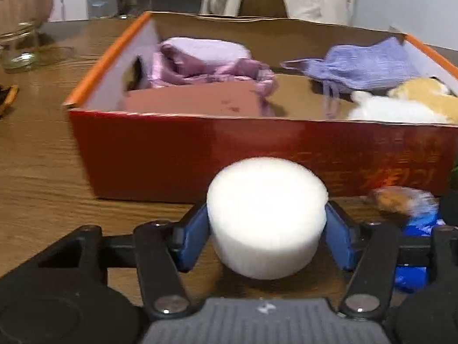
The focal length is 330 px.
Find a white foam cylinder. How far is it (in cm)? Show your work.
Location: (267, 217)
Edge pixels: (208, 218), (326, 218)
Apparent span = 326 - 208 = 118 px
Physical span ≈ 5.1 cm
Distance = focal length × physical span / apparent span = 330 × 5.1 / 118 = 14.3 cm
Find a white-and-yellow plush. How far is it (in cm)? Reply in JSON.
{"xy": [414, 101], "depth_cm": 26.5}
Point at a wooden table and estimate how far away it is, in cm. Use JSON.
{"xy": [7, 186], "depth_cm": 18.8}
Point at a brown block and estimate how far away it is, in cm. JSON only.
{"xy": [191, 101], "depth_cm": 22.6}
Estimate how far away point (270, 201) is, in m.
0.142
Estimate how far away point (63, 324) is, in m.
0.045
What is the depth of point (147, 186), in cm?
19.5
